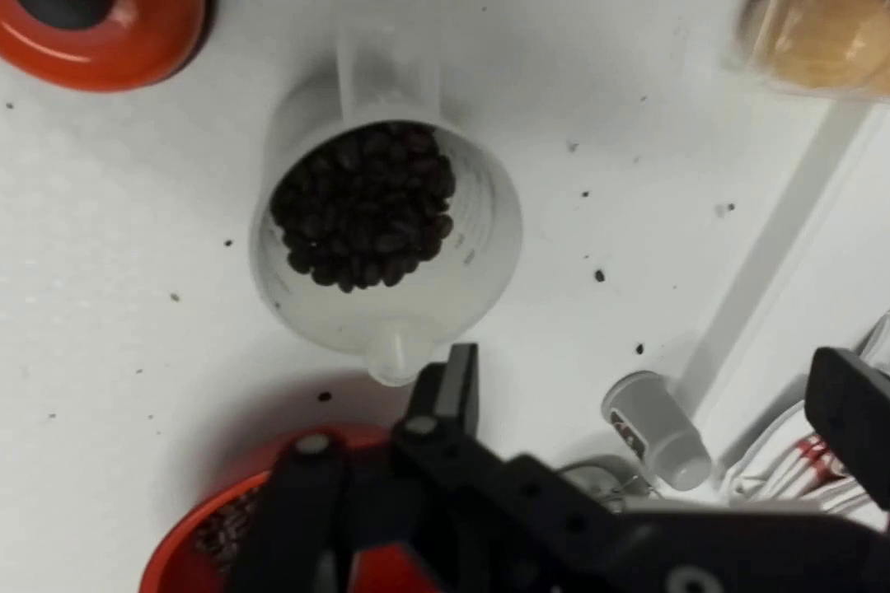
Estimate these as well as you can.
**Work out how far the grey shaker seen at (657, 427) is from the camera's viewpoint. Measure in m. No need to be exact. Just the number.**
0.36

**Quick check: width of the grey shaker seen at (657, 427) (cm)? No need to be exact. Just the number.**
4

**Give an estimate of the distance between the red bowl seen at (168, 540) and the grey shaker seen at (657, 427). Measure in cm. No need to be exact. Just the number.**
25

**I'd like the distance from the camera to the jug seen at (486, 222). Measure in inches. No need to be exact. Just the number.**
8

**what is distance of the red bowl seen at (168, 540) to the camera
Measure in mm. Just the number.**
244

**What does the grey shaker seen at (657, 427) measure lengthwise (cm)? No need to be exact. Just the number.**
8

